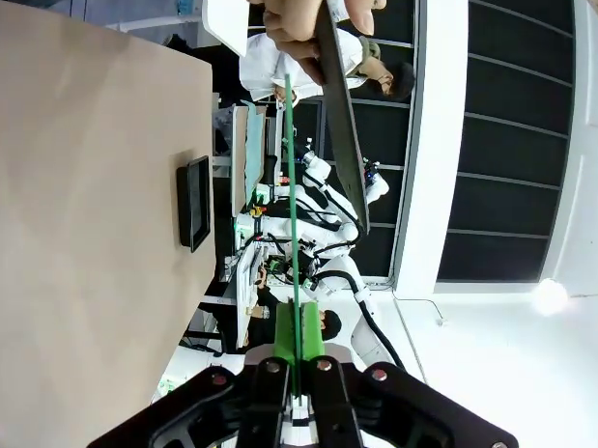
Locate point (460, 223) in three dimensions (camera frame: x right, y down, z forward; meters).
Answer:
(2.479, -0.012, 5.004)

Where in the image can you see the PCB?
(291, 204)

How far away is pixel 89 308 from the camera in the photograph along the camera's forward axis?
1.194ft

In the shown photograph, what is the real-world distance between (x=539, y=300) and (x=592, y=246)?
2645 mm

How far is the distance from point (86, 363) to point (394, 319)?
479.3 cm

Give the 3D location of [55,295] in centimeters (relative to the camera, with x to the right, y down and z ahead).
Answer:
(-25.4, 7.4, 29.8)

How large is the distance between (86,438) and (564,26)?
6574 mm

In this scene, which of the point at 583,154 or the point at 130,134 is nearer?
the point at 130,134

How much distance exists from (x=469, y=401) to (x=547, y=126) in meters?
4.20

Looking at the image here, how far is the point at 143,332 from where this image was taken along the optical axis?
1.699ft

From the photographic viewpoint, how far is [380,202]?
5.01m

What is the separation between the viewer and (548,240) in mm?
5085

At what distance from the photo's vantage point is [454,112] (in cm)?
421.1

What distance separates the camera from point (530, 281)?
5.34 m

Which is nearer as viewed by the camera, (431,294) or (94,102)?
(94,102)

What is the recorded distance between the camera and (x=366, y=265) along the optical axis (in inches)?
212.17

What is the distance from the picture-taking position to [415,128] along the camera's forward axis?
4424 mm

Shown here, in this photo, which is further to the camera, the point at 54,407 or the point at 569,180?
the point at 569,180

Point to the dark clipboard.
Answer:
[342, 137]
